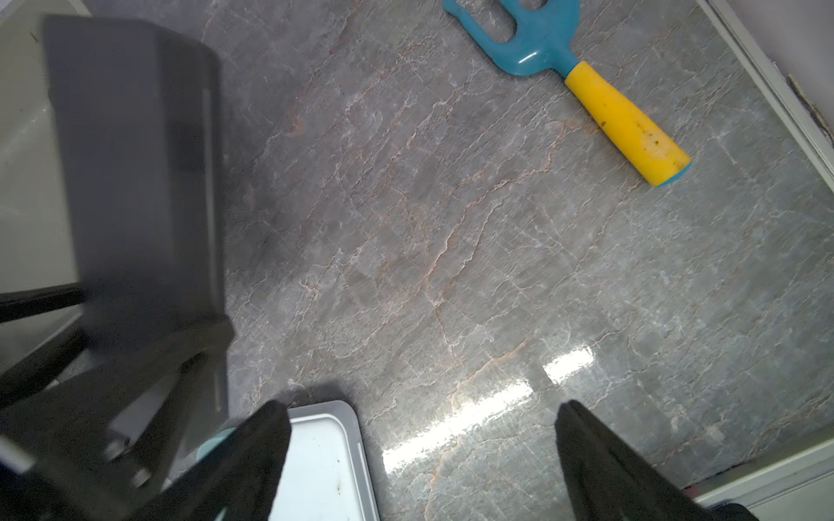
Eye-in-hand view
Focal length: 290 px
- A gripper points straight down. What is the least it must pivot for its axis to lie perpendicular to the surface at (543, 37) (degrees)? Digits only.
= 7
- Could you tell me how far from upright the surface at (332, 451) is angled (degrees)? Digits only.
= 88
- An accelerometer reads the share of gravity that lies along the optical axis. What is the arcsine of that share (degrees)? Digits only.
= 80
